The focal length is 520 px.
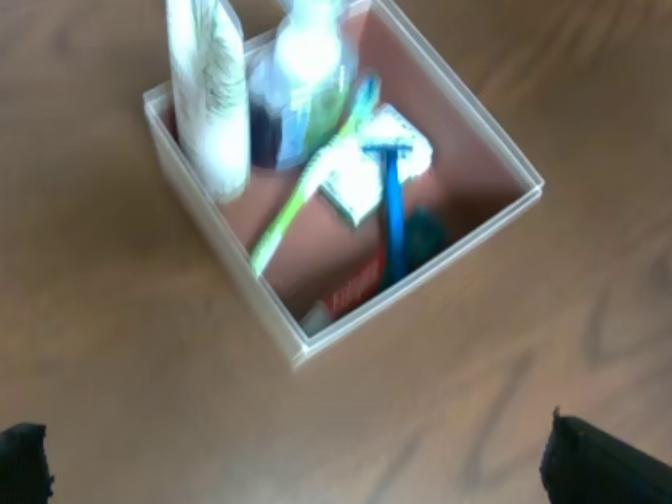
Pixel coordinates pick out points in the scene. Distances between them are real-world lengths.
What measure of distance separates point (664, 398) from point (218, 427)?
0.34 metres

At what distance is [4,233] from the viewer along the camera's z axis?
37.2cm

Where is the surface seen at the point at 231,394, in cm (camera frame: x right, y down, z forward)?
(-7.5, 10.1, 36.3)

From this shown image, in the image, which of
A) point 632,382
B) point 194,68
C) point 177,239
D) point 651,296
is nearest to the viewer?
point 194,68

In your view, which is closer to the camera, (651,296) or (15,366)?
(15,366)

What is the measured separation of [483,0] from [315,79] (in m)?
0.29

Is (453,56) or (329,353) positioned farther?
(453,56)

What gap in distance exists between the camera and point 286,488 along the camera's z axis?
0.35 metres

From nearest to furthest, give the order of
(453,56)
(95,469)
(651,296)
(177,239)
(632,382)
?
1. (95,469)
2. (177,239)
3. (632,382)
4. (651,296)
5. (453,56)

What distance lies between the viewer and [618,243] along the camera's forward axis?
45.7 cm

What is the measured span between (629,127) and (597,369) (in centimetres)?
22.9

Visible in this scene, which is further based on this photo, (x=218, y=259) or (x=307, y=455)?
(x=218, y=259)

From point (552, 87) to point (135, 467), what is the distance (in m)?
0.48

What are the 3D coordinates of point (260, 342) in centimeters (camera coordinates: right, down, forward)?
(-5.6, 6.7, 37.9)

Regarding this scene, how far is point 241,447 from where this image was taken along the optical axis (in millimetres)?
353

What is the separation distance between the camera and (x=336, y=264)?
0.41 meters

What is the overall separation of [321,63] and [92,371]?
0.26 m

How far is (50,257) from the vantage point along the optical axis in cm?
37.2

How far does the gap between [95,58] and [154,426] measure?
311mm

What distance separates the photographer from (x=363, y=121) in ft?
1.34

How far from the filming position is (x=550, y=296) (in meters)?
0.43

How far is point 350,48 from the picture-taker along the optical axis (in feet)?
1.41

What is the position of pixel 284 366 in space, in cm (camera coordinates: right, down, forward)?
(-3.8, 8.4, 37.6)
